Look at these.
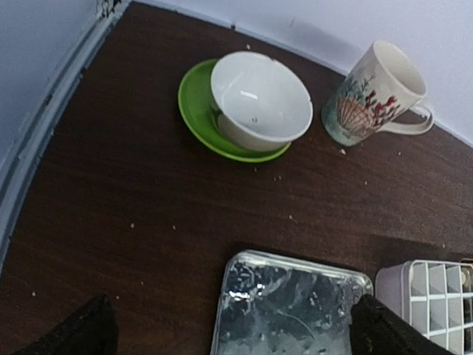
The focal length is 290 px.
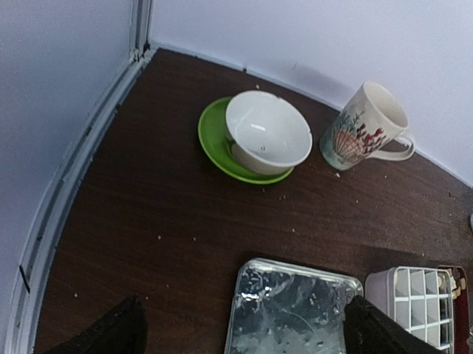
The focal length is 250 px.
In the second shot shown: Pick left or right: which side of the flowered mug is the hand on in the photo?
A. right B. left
B.

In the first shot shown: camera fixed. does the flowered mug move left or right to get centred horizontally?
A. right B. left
B.

